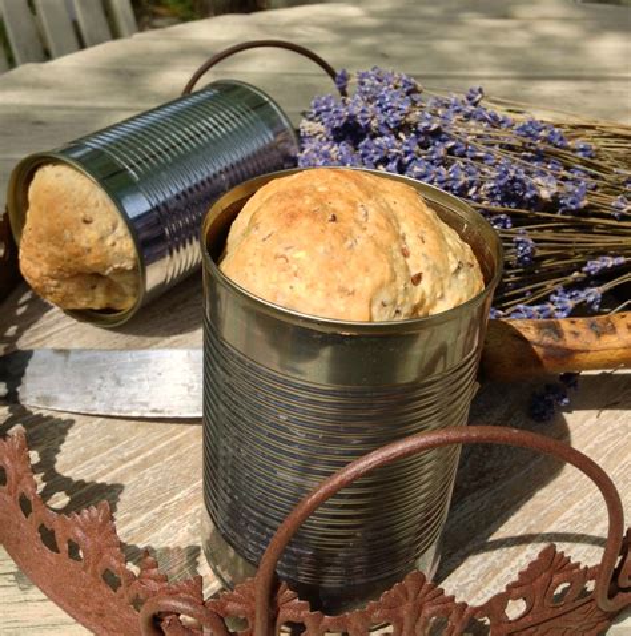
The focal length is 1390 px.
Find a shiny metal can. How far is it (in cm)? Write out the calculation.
Location: (333, 423)
Edges: (301, 591), (377, 172)
Apparent size = √((377 - 301)² + (591 - 172)²) = 426 px
Real size ≈ 11.5 cm
Distance = focal length · real size / apparent size = 1390 · 11.5 / 426 = 37.5 cm
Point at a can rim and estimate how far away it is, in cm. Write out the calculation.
Location: (341, 323)
Edges: (200, 244), (501, 270)
Apparent size = √((501 - 200)² + (270 - 244)²) = 302 px
Real size ≈ 7.8 cm
Distance = focal length · real size / apparent size = 1390 · 7.8 / 302 = 35.9 cm
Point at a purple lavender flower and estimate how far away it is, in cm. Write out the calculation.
Location: (602, 265)
Edges: (581, 270), (625, 258)
Apparent size = √((625 - 581)² + (270 - 258)²) = 46 px
Real size ≈ 1.7 cm
Distance = focal length · real size / apparent size = 1390 · 1.7 / 46 = 51.4 cm
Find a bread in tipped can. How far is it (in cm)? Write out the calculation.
Location: (76, 244)
Edges: (41, 166), (108, 308)
Apparent size = √((108 - 41)² + (308 - 166)²) = 157 px
Real size ≈ 5.7 cm
Distance = focal length · real size / apparent size = 1390 · 5.7 / 157 = 50.5 cm
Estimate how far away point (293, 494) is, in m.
0.38
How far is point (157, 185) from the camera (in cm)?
51.8
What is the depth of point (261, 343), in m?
0.36
